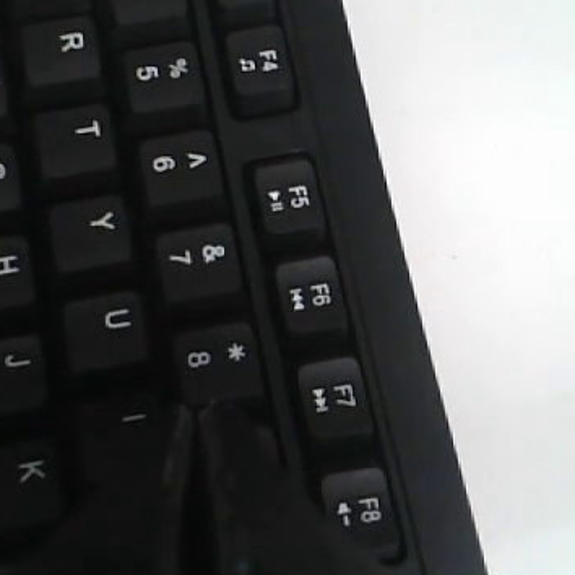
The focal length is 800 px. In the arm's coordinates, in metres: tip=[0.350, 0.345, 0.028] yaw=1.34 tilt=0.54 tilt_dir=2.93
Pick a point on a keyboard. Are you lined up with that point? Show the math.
Keyboard: pixel (57, 194)
Going straight down, the gripper lands at: (191, 495)
Offset right in the picture ≈ -0.026 m
Offset up in the picture ≈ 0.054 m
Picture right, in the arm's axes = (cos(yaw), sin(yaw)) = (cos(1.34), sin(1.34)) = (0.229, 0.973)
Picture up, in the arm's axes = (-sin(yaw), cos(yaw)) = (-0.973, 0.229)
Move = offset right × picture right + offset up × picture up = -0.026 × (0.229, 0.973) + 0.054 × (-0.973, 0.229) = (-0.058, -0.013) m
Goal = tip + move = (0.350, 0.345) + (-0.058, -0.013) = (0.292, 0.332) m
Length of the move = √((-0.058)² + (-0.013)²) = 0.059 m
Lined up (within 0.02 m)? 0.059 ≥ 0.02, so no
